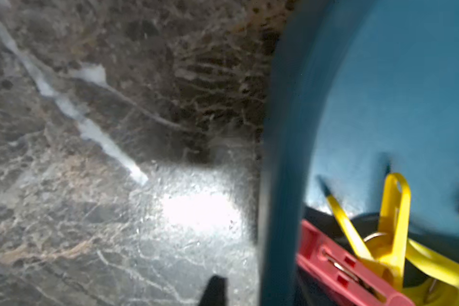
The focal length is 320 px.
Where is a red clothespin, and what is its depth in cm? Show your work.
Location: (324, 260)
Edge pixels: (343, 298), (366, 267)
Apparent span = √((366 - 343)² + (298 - 267)²) = 39 px
Physical span ≈ 1.4 cm
Distance = focal length · physical span / apparent span = 320 · 1.4 / 39 = 11.5 cm
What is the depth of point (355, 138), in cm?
12.4
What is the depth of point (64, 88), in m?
0.108
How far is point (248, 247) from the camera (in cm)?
13.6
